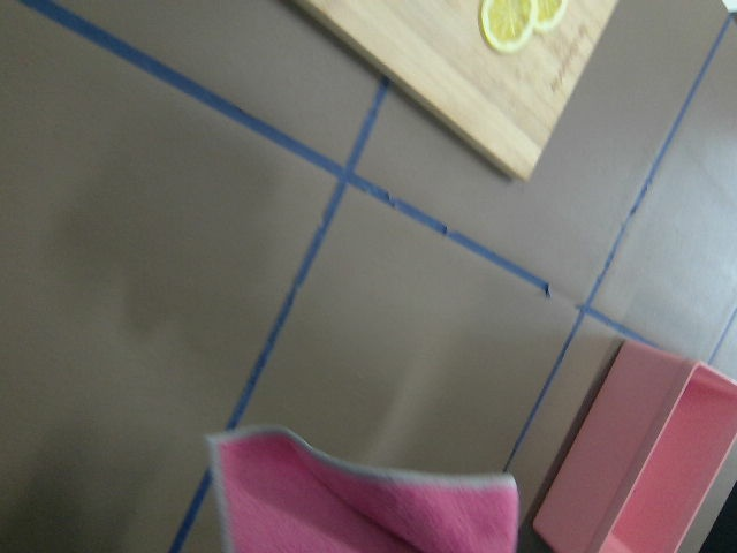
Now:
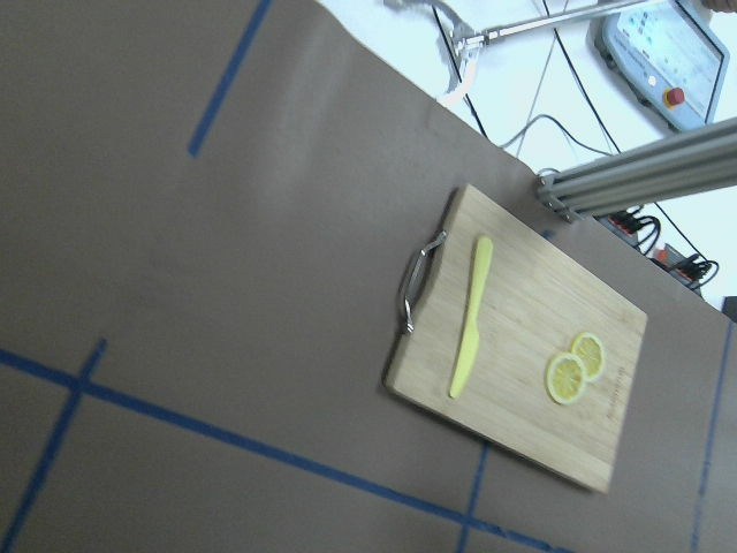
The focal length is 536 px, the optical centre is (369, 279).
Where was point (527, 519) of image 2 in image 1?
[426, 192]
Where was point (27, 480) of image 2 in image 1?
out of view
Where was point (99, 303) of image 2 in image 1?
out of view
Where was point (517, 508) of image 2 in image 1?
[415, 176]
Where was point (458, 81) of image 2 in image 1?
out of view
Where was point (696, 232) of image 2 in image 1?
out of view
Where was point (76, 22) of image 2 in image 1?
out of view
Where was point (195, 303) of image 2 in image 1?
out of view
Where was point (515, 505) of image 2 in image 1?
[413, 171]
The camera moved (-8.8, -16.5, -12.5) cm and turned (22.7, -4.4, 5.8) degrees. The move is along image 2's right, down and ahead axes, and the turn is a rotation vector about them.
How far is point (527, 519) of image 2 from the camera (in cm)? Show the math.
Match in image 1: (426, 192)
Lens distortion: small
Without the rotation = (426, 192) rotated by (-22.7, 4.4, -5.8) degrees = (471, 400)
Shift in y = 400 - 519 = -119 px
Pixels from centre = 400 - 279 = 121 px
Depth = (focal length * move down - pixels from centre * move ahead) / shift = (536 * (-16.5) - 121 * (-12.5)) / (-119) = (-8844 - (-1512.5)) / (-119) = -7331.5 / (-119) = 61.6 cm
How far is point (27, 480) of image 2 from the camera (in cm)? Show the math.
Match in image 1: out of view, so can't triangulate
Depth by eye ≈ 39.7 cm
